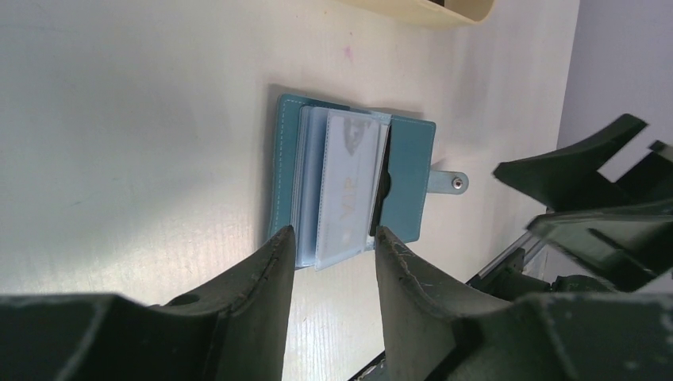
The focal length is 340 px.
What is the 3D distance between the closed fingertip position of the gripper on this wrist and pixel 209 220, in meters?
0.067

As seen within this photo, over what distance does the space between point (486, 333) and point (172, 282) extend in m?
0.158

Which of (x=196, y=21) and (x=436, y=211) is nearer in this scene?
(x=196, y=21)

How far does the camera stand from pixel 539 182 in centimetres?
30.7

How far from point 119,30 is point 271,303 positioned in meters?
0.121

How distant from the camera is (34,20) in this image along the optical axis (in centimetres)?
11.3

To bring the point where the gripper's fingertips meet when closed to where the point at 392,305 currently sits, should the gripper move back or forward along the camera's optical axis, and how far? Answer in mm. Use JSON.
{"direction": "back", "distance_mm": 54}

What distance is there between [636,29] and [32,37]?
78.3 cm

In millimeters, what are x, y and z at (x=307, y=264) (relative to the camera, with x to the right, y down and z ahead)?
(-19, 44, 206)

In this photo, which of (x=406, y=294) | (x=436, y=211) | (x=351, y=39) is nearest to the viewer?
(x=406, y=294)

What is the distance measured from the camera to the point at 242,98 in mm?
172

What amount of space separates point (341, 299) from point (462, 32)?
262 millimetres

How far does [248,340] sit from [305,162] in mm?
131

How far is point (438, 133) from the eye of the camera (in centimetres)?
31.8

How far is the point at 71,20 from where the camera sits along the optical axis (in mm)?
120

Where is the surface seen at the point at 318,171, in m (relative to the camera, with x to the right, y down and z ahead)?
(-0.011, -0.012, 0.194)

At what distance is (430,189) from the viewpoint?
12.31 inches

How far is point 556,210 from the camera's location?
319mm

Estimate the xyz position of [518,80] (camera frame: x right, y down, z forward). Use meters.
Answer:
(0.234, -0.144, 0.439)

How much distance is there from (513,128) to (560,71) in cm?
21.2

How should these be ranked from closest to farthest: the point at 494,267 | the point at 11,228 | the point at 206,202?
the point at 11,228 → the point at 206,202 → the point at 494,267

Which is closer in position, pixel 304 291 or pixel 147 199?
pixel 147 199

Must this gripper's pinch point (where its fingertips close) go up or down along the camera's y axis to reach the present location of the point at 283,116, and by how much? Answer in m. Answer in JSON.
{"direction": "up", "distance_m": 0.058}

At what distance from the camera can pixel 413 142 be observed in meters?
0.270

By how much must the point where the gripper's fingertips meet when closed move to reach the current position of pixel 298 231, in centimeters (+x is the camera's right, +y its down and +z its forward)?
(-2.1, 0.5, 4.8)

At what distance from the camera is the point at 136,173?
144mm

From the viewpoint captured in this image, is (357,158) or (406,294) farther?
(357,158)
